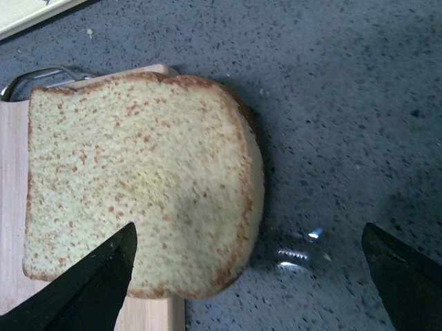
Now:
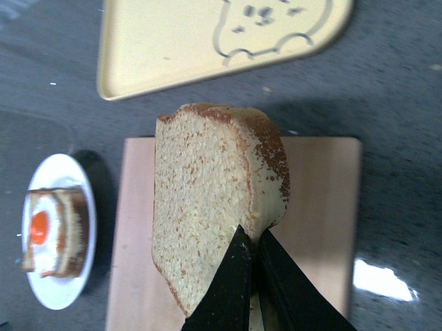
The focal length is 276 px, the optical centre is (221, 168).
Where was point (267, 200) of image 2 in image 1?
moved
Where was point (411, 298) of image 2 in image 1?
hidden
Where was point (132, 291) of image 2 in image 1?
out of view
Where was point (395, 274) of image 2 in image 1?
hidden
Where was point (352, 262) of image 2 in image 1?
hidden
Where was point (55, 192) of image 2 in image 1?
out of view
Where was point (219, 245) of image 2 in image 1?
moved
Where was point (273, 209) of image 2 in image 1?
moved
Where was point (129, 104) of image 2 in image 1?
out of view
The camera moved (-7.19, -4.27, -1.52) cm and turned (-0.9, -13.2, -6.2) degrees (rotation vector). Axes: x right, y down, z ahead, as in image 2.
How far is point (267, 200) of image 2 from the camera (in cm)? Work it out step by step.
In image 1: it moved, so can't triangulate
Estimated depth ≈ 9.0 cm
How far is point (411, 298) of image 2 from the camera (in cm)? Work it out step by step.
In image 1: hidden, so can't triangulate
Estimated depth ≈ 15.3 cm
